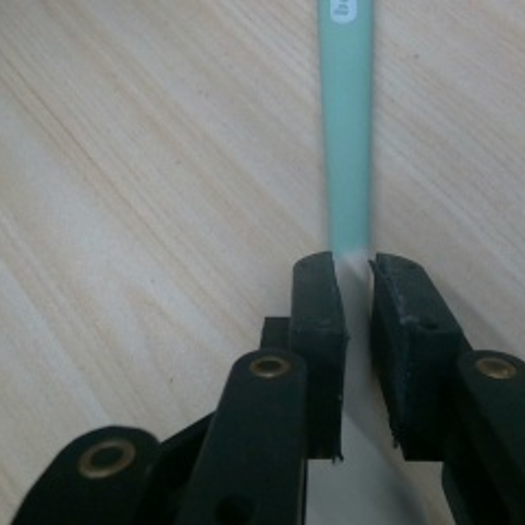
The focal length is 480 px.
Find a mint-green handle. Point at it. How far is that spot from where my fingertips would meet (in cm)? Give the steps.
Where the fingertips would meet: pixel (349, 289), depth ≈ 11.2 cm
Mint-green handle: pixel (348, 127), depth ≈ 11.4 cm
Forward = object depth - fingertip depth = 11.4 - 11.2 = 0.2 cm
Right of the fingertips ≈ 0.0 cm
Down from the fingertips ≈ -3.9 cm
Total distance = √(forward² + right² + down²) = √(0.2² + 0.0² + (-3.9)²) = 3.9 cm
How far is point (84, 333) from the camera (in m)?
0.120
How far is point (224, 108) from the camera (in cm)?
13.1
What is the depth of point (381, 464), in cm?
9.4
